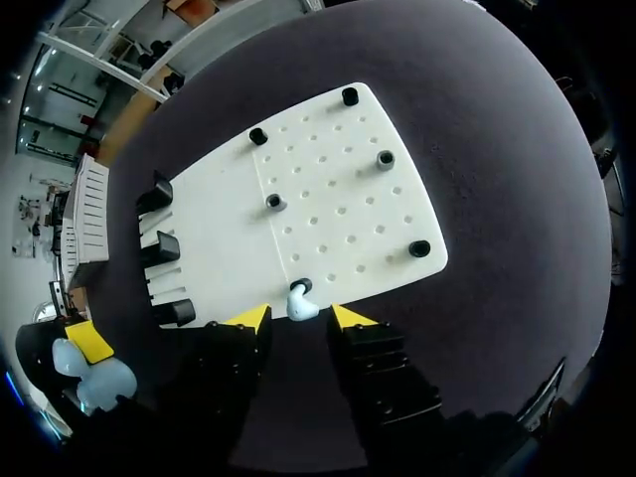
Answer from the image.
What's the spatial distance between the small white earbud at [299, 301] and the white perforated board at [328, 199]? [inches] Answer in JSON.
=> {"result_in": 2.8}
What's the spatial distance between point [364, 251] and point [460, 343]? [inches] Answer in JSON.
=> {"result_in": 4.3}
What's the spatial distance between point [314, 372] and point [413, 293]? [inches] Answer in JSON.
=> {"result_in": 3.8}
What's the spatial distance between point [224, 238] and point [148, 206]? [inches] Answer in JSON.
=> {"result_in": 4.2}
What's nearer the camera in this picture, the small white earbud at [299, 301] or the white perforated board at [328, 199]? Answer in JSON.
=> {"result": "small white earbud"}
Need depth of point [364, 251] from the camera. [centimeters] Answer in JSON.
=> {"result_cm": 13.2}
